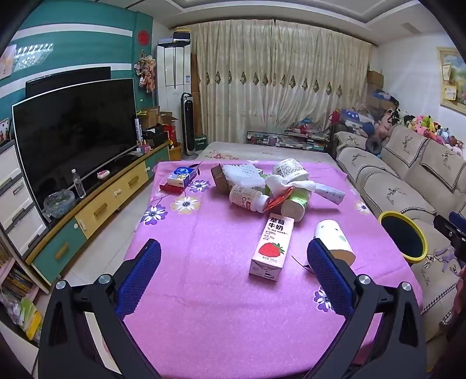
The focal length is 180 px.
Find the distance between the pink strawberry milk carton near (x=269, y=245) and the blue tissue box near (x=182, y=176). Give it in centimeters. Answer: around 31.5 centimeters
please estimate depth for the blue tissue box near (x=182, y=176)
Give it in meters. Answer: around 0.483 meters
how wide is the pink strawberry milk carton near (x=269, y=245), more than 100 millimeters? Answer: nope
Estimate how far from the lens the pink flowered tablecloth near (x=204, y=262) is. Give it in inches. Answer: around 11.3 inches
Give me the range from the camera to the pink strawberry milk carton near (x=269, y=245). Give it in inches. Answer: around 10.8 inches
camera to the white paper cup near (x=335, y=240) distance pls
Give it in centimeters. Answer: around 24.8 centimeters
